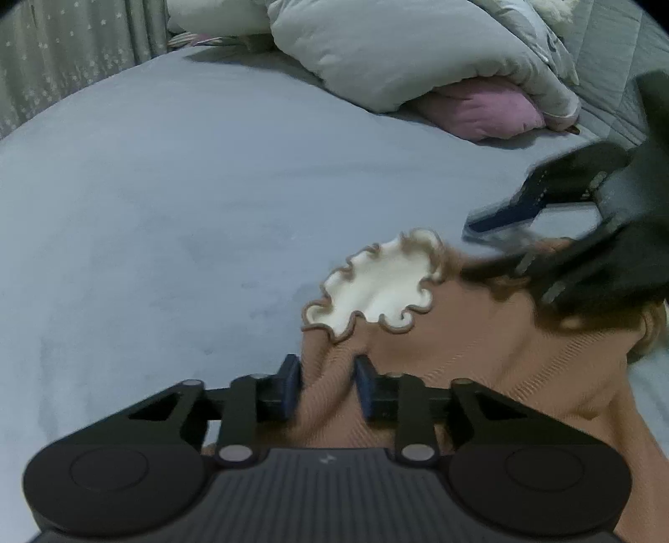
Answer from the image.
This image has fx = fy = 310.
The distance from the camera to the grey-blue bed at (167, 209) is 22.4 cm.
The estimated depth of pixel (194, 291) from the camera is 17.8 cm.
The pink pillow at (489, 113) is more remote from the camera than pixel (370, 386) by 20.1 cm.
